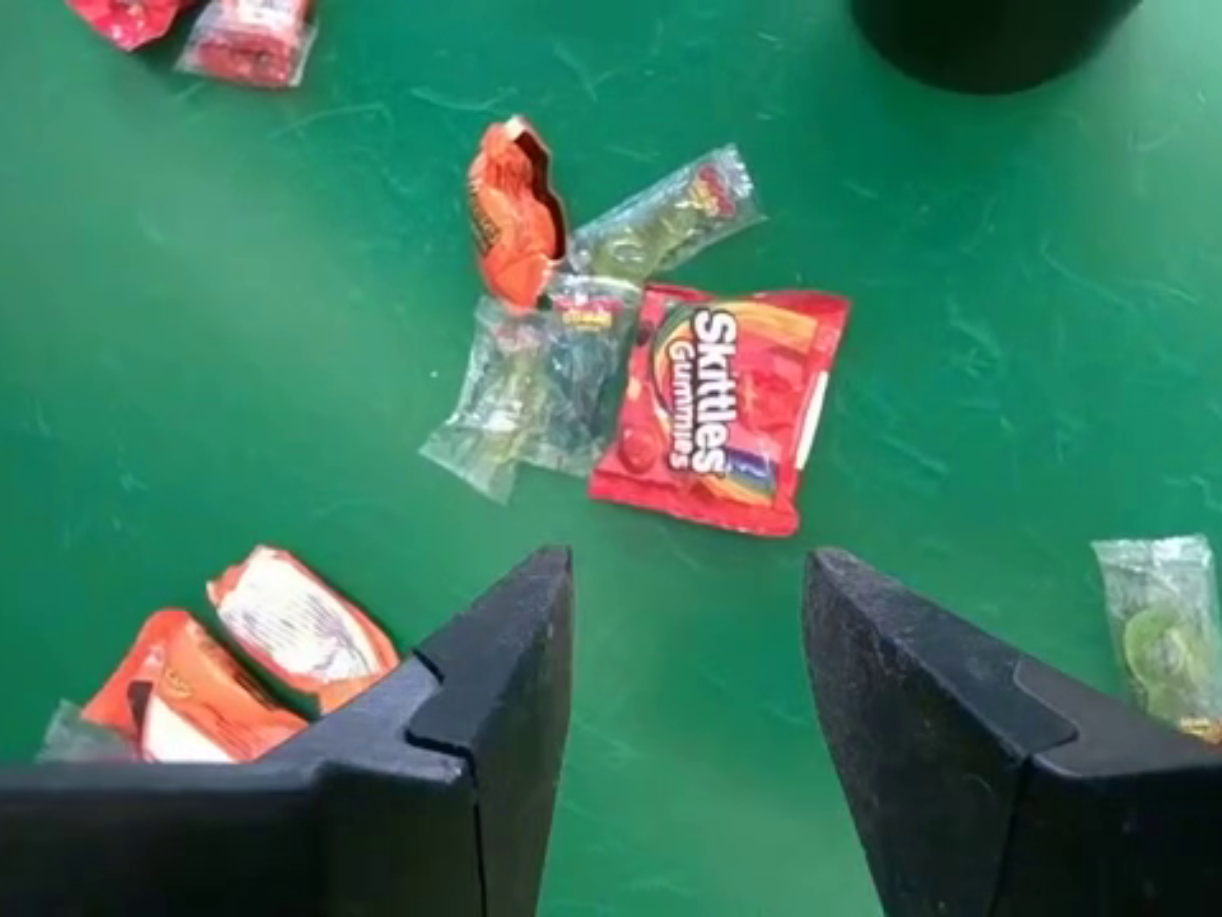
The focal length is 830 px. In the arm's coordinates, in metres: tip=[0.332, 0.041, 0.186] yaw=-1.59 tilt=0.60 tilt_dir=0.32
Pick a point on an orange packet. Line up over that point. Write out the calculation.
Orange packet: at (304, 632)
Spot straight below the gripper: (782, 611)
Offset right in the picture ≈ -0.173 m
Offset up in the picture ≈ -0.008 m
Picture right, in the arm's axes = (cos(yaw), sin(yaw)) = (cos(-1.59), sin(-1.59)) = (-0.019, -1.000)
Picture up, in the arm's axes = (-sin(yaw), cos(yaw)) = (1.000, -0.019)
Move = offset right · picture right + offset up · picture up = -0.173 · (-0.019, -1.000) + (-0.008) · (1.000, -0.019) = (-0.005, 0.173) m
Target = tip + move = (0.332, 0.041) + (-0.005, 0.173) = (0.327, 0.214) m
Length of the move = √((-0.005)² + 0.173²) = 0.173 m
Lined up before the move (within 0.02 m)? 0.173 ≥ 0.02, so no
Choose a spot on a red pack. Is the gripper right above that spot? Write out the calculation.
Red pack: at (731, 355)
Spot straight below the gripper: (782, 611)
Offset right in the picture ≈ -0.015 m
Offset up in the picture ≈ 0.092 m
Picture right, in the arm's axes = (cos(yaw), sin(yaw)) = (cos(-1.59), sin(-1.59)) = (-0.019, -1.000)
Picture up, in the arm's axes = (-sin(yaw), cos(yaw)) = (1.000, -0.019)
Move = offset right · picture right + offset up · picture up = -0.015 · (-0.019, -1.000) + 0.092 · (1.000, -0.019) = (0.092, 0.013) m
Target = tip + move = (0.332, 0.041) + (0.092, 0.013) = (0.424, 0.054) m
Length of the move = √(0.092² + 0.013²) = 0.093 m
Lined up (within 0.02 m)? 0.093 ≥ 0.02, so no
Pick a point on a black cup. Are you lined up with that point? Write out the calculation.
Black cup: at (976, 47)
Spot straight below the gripper: (782, 611)
Offset right in the picture ≈ 0.077 m
Offset up in the picture ≈ 0.201 m
Picture right, in the arm's axes = (cos(yaw), sin(yaw)) = (cos(-1.59), sin(-1.59)) = (-0.019, -1.000)
Picture up, in the arm's axes = (-sin(yaw), cos(yaw)) = (1.000, -0.019)
Move = offset right · picture right + offset up · picture up = 0.077 · (-0.019, -1.000) + 0.201 · (1.000, -0.019) = (0.200, -0.081) m
Target = tip + move = (0.332, 0.041) + (0.200, -0.081) = (0.532, -0.040) m
Length of the move = √(0.200² + (-0.081)²) = 0.216 m
Lined up (within 0.02 m)? 0.216 ≥ 0.02, so no
